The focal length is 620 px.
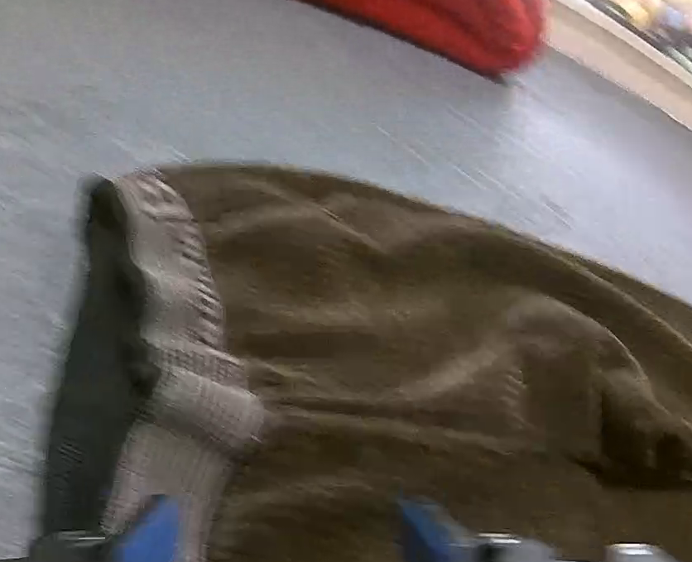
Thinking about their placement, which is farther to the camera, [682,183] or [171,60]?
[682,183]

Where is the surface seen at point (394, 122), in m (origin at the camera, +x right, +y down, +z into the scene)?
(0.050, -0.162, 0.614)

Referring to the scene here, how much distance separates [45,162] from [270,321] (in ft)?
0.652

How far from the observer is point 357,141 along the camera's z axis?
544 mm

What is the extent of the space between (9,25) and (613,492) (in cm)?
61.0

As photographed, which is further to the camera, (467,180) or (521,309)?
(467,180)

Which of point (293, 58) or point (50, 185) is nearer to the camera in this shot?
point (50, 185)

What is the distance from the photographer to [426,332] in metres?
0.324

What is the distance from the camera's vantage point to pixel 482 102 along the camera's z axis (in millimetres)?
800

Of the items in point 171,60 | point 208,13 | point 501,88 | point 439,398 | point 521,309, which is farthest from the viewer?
point 501,88

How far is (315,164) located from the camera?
481 millimetres

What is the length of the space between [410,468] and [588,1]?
1.575 meters

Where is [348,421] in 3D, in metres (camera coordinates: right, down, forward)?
(0.001, 0.057, 0.247)

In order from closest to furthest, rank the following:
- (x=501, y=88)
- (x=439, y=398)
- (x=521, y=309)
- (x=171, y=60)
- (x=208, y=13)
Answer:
(x=439, y=398)
(x=521, y=309)
(x=171, y=60)
(x=208, y=13)
(x=501, y=88)

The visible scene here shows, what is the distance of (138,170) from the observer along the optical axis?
0.389 metres

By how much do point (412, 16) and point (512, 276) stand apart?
1.914ft

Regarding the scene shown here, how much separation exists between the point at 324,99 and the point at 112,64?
0.203 m

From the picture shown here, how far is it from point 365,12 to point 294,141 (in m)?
0.440

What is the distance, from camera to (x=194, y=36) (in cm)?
59.1

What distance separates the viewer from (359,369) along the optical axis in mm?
284

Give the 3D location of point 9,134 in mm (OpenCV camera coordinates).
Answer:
(-223, -106, 365)

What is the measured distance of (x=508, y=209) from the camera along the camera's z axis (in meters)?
0.574

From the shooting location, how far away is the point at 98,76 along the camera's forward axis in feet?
1.507
